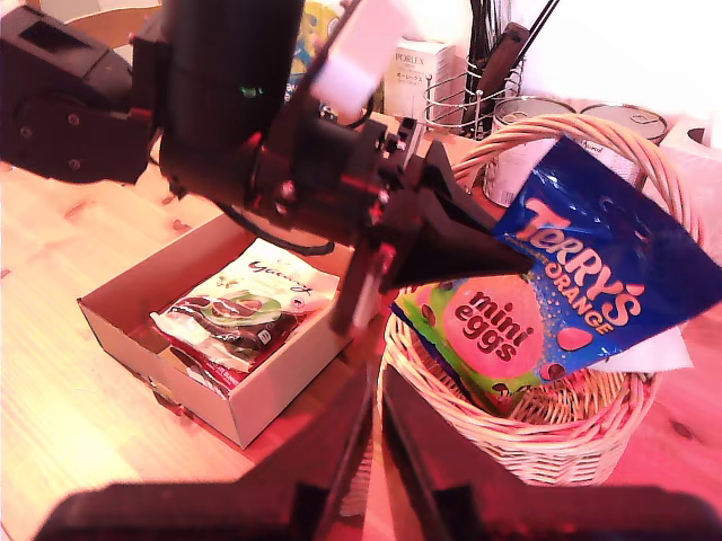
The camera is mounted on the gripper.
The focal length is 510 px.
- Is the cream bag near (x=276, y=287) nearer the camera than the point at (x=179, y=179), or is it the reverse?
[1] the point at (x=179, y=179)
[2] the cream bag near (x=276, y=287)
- [1]
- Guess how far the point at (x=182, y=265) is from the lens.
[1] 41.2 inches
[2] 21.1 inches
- [2]
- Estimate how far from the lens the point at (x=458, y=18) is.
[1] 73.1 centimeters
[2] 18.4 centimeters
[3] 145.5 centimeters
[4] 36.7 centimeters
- [1]
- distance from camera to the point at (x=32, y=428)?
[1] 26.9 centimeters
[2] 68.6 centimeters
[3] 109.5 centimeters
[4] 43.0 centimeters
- [4]
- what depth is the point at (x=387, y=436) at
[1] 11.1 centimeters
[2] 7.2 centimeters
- [1]
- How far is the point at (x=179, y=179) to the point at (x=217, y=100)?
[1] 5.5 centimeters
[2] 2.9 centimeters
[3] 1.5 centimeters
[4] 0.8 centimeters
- [1]
